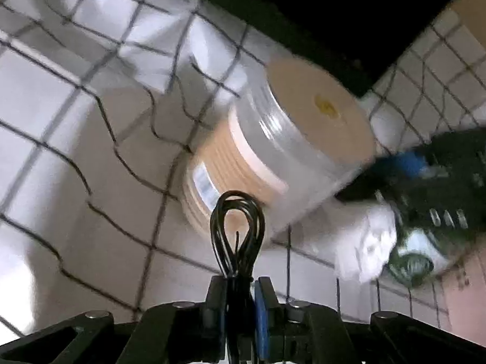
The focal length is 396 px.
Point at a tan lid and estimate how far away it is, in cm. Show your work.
Pixel: (322, 110)
Edge pixels: (280, 58), (366, 161)
Size in the image = √((366 − 280)² + (161 − 58)²) = 134 px
Real size ≈ 6.8 cm
Distance = focal length × real size / size in the image = 396 × 6.8 / 134 = 20.1 cm
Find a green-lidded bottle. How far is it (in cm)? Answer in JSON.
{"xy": [416, 260], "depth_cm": 28.2}
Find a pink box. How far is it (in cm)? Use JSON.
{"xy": [480, 297], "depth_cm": 32.5}
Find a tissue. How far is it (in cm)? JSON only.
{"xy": [363, 244], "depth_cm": 28.2}
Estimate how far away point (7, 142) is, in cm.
14.9
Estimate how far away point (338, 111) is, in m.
0.199
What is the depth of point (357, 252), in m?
0.286
